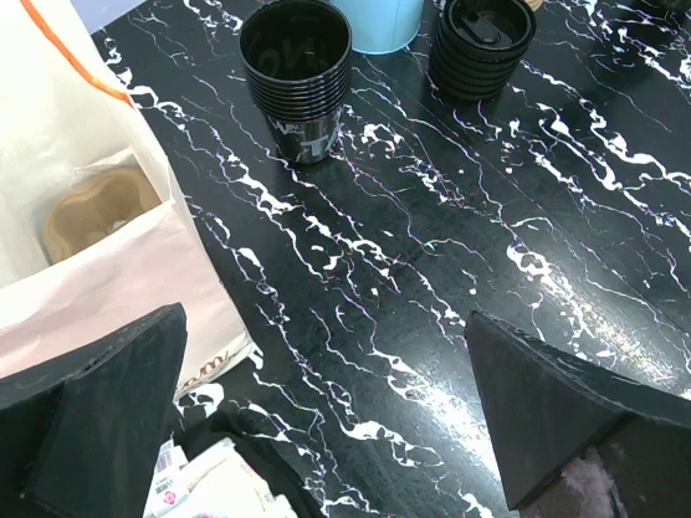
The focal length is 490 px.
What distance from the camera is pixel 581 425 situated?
3.34 inches

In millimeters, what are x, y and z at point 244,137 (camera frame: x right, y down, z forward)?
(-106, -127, 504)

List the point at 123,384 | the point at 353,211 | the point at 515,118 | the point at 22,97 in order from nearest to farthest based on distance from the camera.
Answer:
the point at 123,384 → the point at 22,97 → the point at 353,211 → the point at 515,118

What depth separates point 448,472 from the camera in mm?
396

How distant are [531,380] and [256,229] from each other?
38.7 centimetres

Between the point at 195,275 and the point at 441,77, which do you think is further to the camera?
the point at 441,77

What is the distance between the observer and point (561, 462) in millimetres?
92

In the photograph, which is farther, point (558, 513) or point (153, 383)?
point (153, 383)

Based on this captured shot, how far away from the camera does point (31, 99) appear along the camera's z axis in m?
0.34

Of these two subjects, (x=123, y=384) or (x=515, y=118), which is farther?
(x=515, y=118)

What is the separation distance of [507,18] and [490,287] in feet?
0.89

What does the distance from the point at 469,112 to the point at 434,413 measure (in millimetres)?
312

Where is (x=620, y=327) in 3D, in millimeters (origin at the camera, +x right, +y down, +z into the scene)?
(249, 62, 440)

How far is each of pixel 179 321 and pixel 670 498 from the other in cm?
12.2

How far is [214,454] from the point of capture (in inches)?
13.92

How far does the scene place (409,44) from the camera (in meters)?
0.55

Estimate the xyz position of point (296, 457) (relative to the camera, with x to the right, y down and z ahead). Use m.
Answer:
(-0.041, 0.164, 0.398)

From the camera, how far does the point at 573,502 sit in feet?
0.29

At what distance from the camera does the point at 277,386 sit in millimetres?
417

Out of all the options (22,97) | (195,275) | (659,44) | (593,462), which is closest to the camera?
(593,462)

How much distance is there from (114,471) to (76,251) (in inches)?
14.96

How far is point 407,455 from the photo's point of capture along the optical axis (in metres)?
0.40

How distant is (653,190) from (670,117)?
96mm
